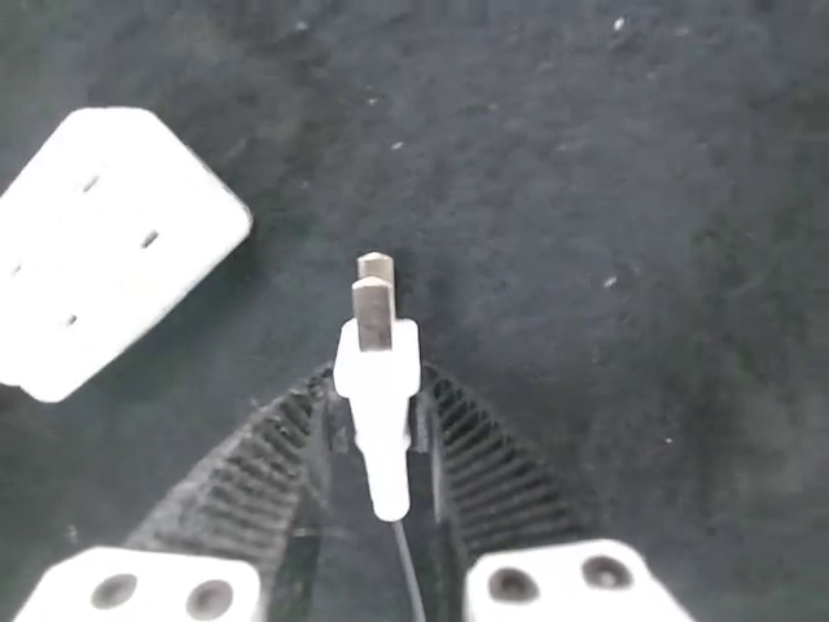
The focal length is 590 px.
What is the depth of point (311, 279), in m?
0.12
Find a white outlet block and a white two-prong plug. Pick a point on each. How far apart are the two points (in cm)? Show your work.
White outlet block: pixel (110, 253), depth ≈ 9.4 cm
White two-prong plug: pixel (377, 447), depth ≈ 11.5 cm
Difference in the image plane ≈ 5.5 cm
Depth difference = 11.5 - 9.4 = 2.1 cm
Straight-line distance = sqrt(difference in the image plane^2 + depth difference^2) = sqrt(5.5^2 + 2.1^2) = 5.9 cm
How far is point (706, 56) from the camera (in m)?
0.10
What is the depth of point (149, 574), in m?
0.07
